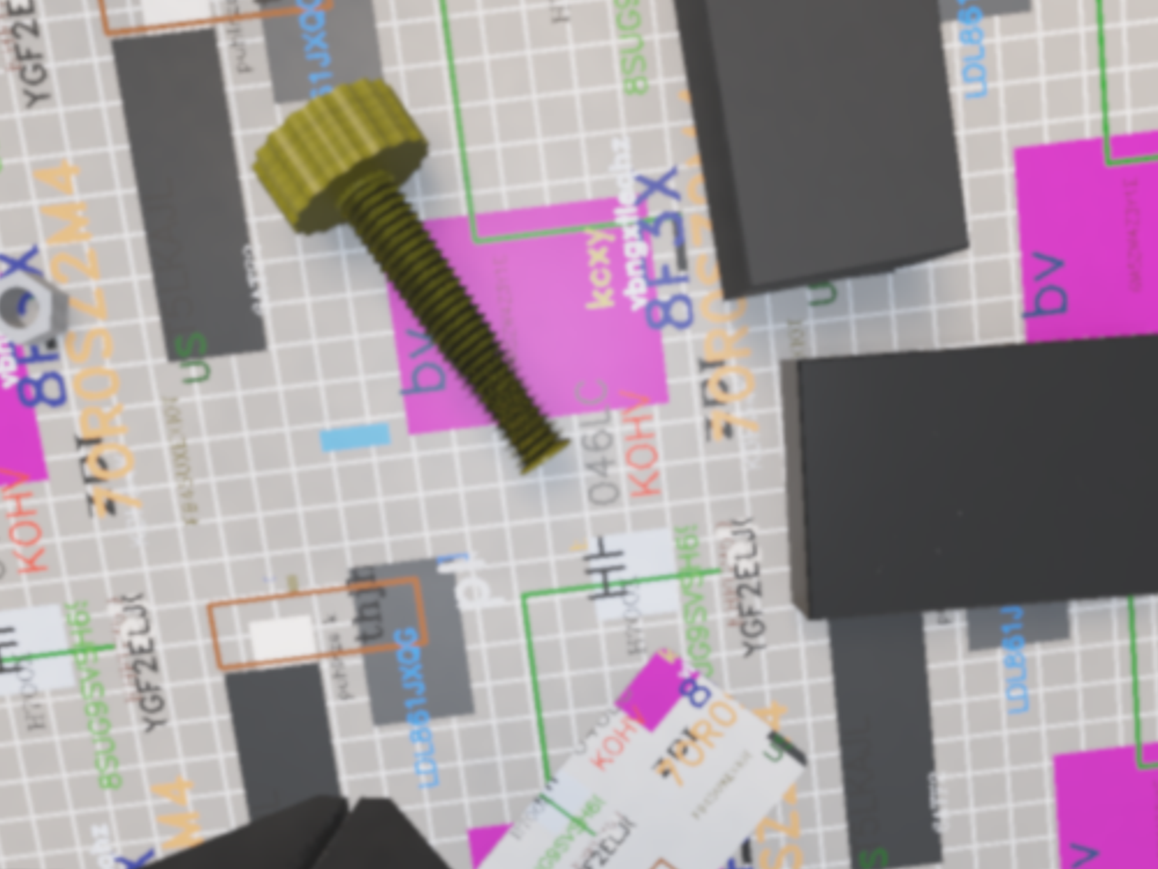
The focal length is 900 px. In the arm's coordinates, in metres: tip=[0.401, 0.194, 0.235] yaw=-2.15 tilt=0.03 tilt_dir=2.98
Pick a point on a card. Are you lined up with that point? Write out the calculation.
Card: at (651, 791)
Going straight down, the gripper lands at: (488, 562)
Offset right in the picture ≈ 0.047 m
Offset up in the picture ≈ -0.063 m
Picture right, in the arm's axes = (cos(yaw), sin(yaw)) = (cos(-2.15), sin(-2.15)) = (-0.547, -0.837)
Picture up, in the arm's axes = (-sin(yaw), cos(yaw)) = (0.837, -0.547)
Move = offset right · picture right + offset up · picture up = 0.047 · (-0.547, -0.837) + (-0.063) · (0.837, -0.547) = (-0.078, -0.005) m
New position = tip + move = (0.401, 0.194) + (-0.078, -0.005) = (0.323, 0.189) m
Length of the move = √((-0.078)² + (-0.005)²) = 0.078 m
Lined up (within 0.02 m)? 0.078 ≥ 0.02, so no
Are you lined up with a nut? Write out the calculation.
Nut: at (8, 309)
Going straight down, the gripper lands at: (488, 562)
Offset right in the picture ≈ -0.123 m
Offset up in the picture ≈ 0.063 m
Picture right, in the arm's axes = (cos(yaw), sin(yaw)) = (cos(-2.15), sin(-2.15)) = (-0.547, -0.837)
Picture up, in the arm's axes = (-sin(yaw), cos(yaw)) = (0.837, -0.547)
Move = offset right · picture right + offset up · picture up = -0.123 · (-0.547, -0.837) + 0.063 · (0.837, -0.547) = (0.120, 0.068) m
New position = tip + move = (0.401, 0.194) + (0.120, 0.068) = (0.521, 0.262) m
Length of the move = √(0.120² + 0.068²) = 0.138 m
Lined up (within 0.02 m)? 0.138 ≥ 0.02, so no
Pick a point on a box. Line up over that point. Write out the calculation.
Box: at (987, 476)
Going straight down, the gripper lands at: (488, 562)
Offset right in the picture ≈ 0.125 m
Offset up in the picture ≈ 0.030 m
Picture right, in the arm's axes = (cos(yaw), sin(yaw)) = (cos(-2.15), sin(-2.15)) = (-0.547, -0.837)
Picture up, in the arm's axes = (-sin(yaw), cos(yaw)) = (0.837, -0.547)
Move = offset right · picture right + offset up · picture up = 0.125 · (-0.547, -0.837) + 0.030 · (0.837, -0.547) = (-0.043, -0.121) m
New position = tip + move = (0.401, 0.194) + (-0.043, -0.121) = (0.358, 0.073) m
Length of the move = √((-0.043)² + (-0.121)²) = 0.128 m
Lined up before moving (within 0.02 m)? 0.128 ≥ 0.02, so no
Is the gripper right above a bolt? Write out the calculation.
Bolt: at (355, 181)
Going straight down, the gripper lands at: (488, 562)
Offset right in the picture ≈ -0.030 m
Offset up in the picture ≈ 0.093 m
Picture right, in the arm's axes = (cos(yaw), sin(yaw)) = (cos(-2.15), sin(-2.15)) = (-0.547, -0.837)
Picture up, in the arm's axes = (-sin(yaw), cos(yaw)) = (0.837, -0.547)
Move = offset right · picture right + offset up · picture up = -0.030 · (-0.547, -0.837) + 0.093 · (0.837, -0.547) = (0.094, -0.026) m
New position = tip + move = (0.401, 0.194) + (0.094, -0.026) = (0.495, 0.168) m
Length of the move = √(0.094² + (-0.026)²) = 0.098 m
Lined up (within 0.02 m)? 0.098 ≥ 0.02, so no
